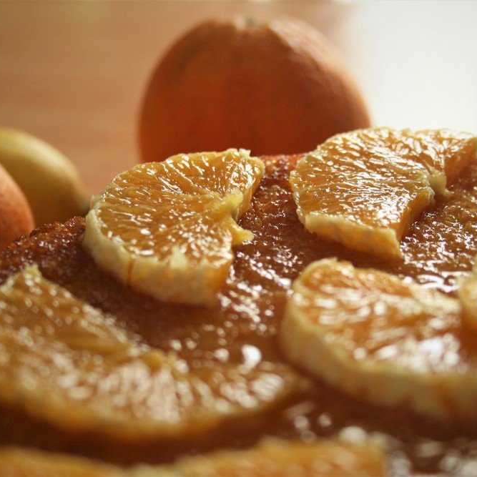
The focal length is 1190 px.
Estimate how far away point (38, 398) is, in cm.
22.7
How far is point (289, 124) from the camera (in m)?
0.414
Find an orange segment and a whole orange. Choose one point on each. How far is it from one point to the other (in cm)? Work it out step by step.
Orange segment: pixel (101, 367), depth ≈ 23.7 cm
Whole orange: pixel (248, 90), depth ≈ 41.8 cm
Gap in the image plane ≈ 8.1 cm
Depth gap = 41.8 - 23.7 = 18.1 cm
Distance = √(gap in the image plane² + depth gap²) = √(8.1² + 18.1²) = 19.8 cm
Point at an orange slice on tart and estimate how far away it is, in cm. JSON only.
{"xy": [402, 347], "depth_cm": 23.4}
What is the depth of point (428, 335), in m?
0.238
